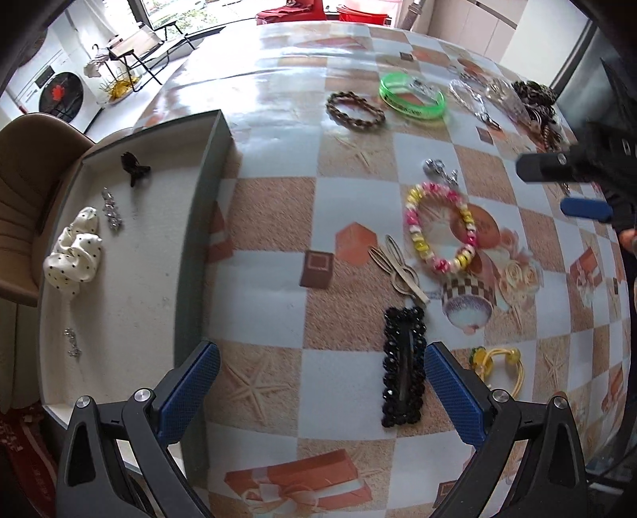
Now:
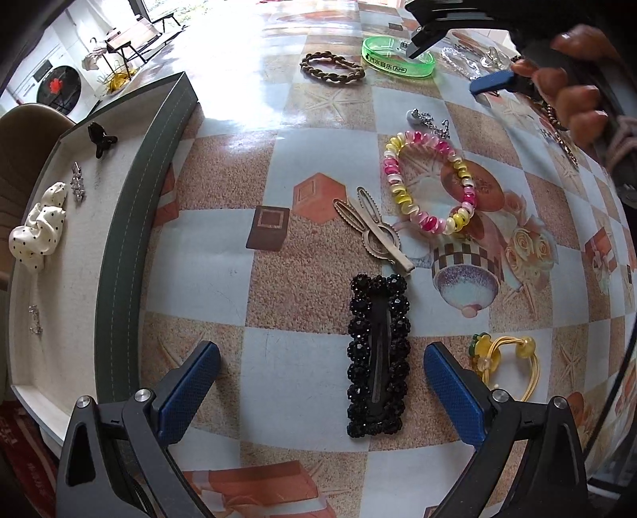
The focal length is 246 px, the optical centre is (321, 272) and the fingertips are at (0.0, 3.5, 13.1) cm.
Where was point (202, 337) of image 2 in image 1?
[266, 358]
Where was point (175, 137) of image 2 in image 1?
[217, 176]
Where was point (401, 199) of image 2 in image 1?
[420, 247]
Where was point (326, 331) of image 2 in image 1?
[365, 350]
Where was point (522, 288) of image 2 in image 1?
[511, 310]
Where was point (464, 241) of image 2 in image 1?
[466, 276]
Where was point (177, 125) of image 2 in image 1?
[218, 163]
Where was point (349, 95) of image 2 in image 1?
[373, 142]
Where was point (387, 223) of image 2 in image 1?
[408, 265]
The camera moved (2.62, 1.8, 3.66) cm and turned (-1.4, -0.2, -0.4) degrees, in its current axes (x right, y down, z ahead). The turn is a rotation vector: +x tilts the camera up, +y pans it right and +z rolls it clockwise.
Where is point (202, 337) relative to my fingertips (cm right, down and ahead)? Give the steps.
Match in image 1: (266, 358)
Lens distortion: too large to triangulate
Depth ≈ 11.5 cm
Right of the camera ≈ -6.2 cm
Down from the camera ≈ 3.4 cm
Offset = (right, down, depth) - fingertips = (-6.2, 3.4, 11.5) - (0.0, 3.5, 13.1) = (-6.2, -0.1, -1.6) cm
Between the fingers? no
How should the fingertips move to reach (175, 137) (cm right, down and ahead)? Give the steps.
Match in image 1: (217, 176)
Lens distortion: too large to triangulate
Depth ≈ 14.1 cm
Right of the camera ≈ -11.0 cm
Down from the camera ≈ -10.2 cm
Offset = (right, down, depth) - fingertips = (-11.0, -10.2, 14.1) - (0.0, 3.5, 13.1) = (-11.0, -13.7, 1.0) cm
Between the fingers? no
